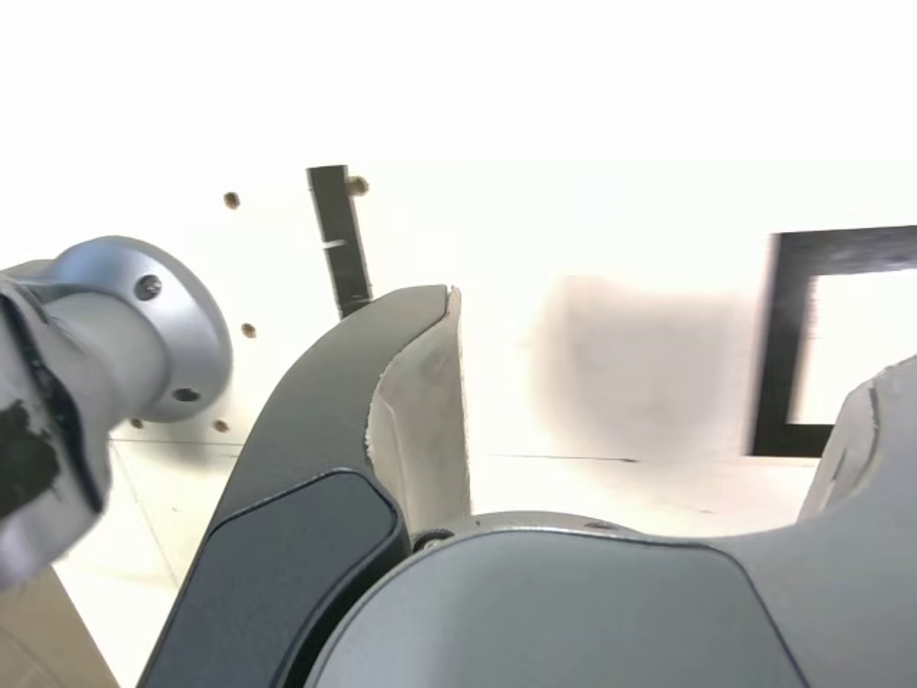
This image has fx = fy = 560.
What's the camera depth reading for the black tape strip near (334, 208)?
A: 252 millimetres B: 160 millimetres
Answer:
A
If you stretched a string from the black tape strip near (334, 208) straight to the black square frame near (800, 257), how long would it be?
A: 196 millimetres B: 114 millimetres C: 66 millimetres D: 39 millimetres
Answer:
A
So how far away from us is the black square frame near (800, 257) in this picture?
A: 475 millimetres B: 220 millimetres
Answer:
B
